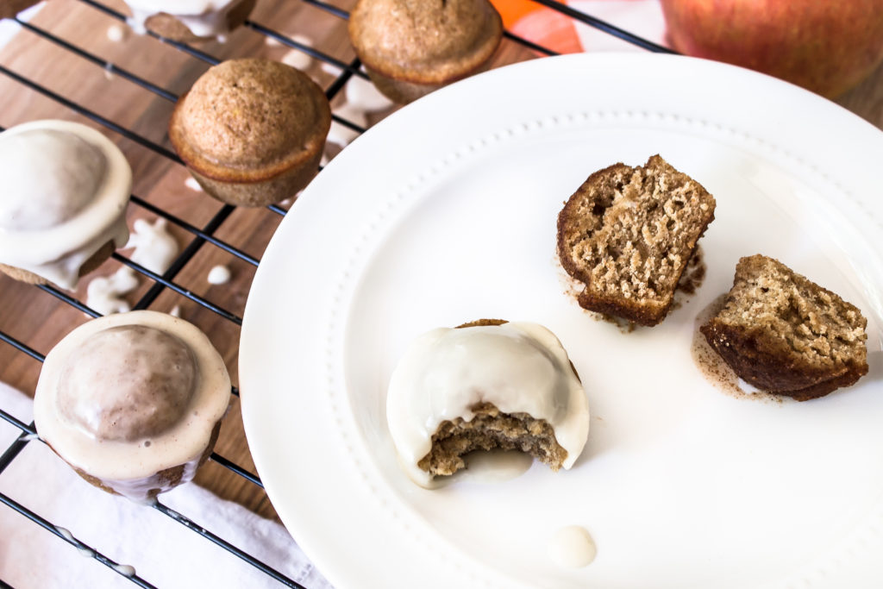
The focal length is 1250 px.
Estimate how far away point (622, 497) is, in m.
0.32
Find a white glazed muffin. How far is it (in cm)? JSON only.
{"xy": [485, 397], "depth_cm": 31.5}
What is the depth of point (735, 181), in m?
0.35
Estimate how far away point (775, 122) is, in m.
0.35
